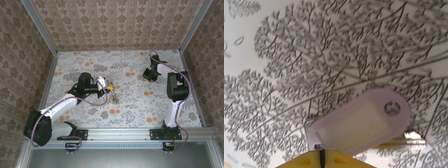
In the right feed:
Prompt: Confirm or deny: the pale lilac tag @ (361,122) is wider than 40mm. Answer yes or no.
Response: no

